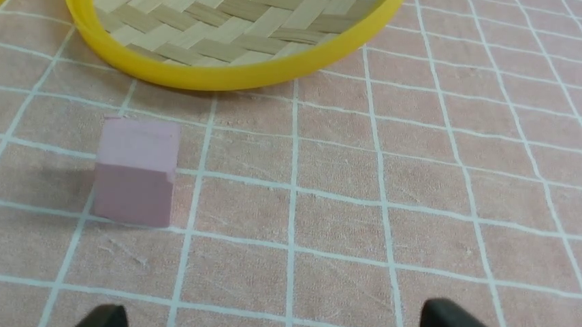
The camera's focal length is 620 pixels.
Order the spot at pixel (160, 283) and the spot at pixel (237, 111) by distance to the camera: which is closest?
The spot at pixel (160, 283).

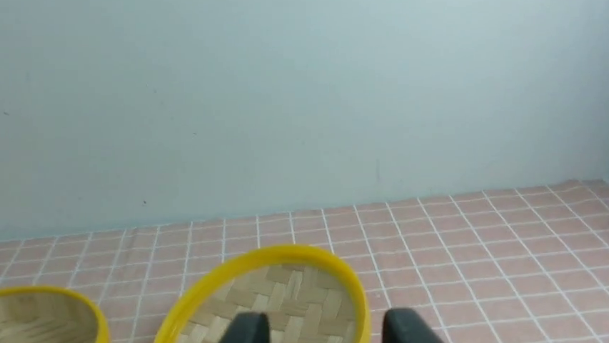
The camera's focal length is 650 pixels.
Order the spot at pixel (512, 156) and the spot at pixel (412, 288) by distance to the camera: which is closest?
The spot at pixel (412, 288).

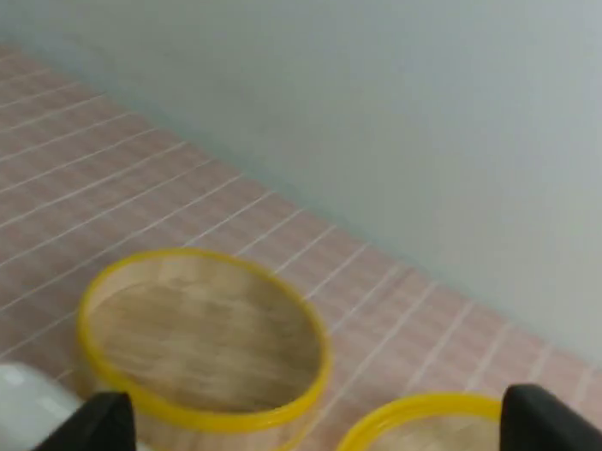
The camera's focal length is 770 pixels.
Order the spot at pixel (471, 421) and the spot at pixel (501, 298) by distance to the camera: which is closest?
The spot at pixel (471, 421).

